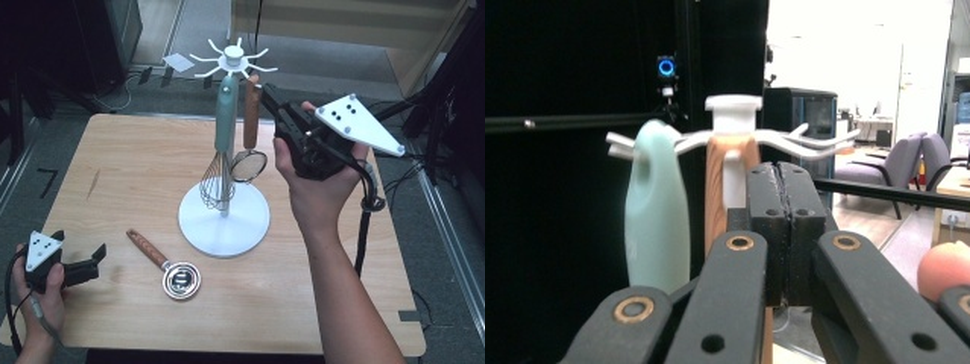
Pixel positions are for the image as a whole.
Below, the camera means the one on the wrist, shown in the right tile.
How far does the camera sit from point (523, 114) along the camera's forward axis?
99.7 cm

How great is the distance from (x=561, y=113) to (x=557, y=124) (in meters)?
0.063

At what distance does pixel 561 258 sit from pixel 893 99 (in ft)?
13.250

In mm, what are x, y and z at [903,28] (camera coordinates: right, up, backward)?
(2095, 1828, -3718)

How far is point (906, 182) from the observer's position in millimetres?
3189

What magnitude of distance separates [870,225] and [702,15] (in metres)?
2.274

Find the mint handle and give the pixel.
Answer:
(655, 220)

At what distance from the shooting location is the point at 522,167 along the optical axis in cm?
101.6

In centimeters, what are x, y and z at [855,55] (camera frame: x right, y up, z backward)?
(165.3, 163.3, -410.4)

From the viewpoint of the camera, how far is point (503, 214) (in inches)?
39.49

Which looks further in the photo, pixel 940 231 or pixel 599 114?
pixel 940 231

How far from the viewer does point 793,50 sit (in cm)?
440.9

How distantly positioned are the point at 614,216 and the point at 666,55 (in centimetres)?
65.5

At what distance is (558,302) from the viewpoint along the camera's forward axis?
1.152 m

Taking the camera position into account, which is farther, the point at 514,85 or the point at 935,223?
the point at 935,223

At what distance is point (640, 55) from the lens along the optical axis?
4.142ft

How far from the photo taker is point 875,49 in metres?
3.947

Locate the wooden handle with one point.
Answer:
[720, 182]

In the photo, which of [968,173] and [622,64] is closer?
[622,64]
